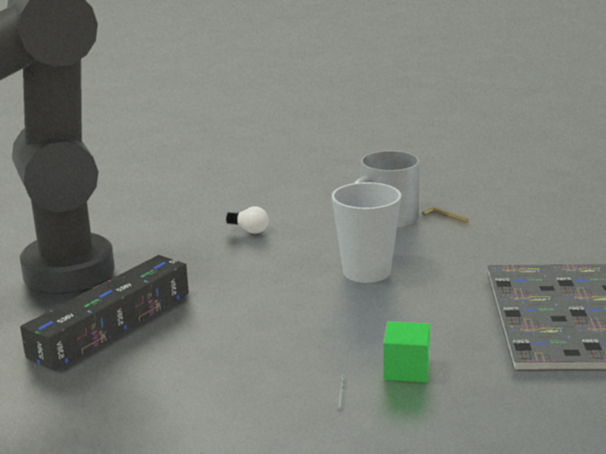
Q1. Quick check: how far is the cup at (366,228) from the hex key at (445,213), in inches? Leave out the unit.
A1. 9.5

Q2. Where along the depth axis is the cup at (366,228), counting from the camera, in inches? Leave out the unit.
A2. 46.3

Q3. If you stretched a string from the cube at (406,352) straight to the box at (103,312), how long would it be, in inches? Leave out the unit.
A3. 12.9

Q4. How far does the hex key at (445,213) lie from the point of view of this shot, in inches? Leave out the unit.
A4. 54.6

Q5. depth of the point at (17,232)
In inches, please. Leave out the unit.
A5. 54.4

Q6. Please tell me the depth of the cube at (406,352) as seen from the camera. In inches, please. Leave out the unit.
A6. 39.5

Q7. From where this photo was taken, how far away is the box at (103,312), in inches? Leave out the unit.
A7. 43.1

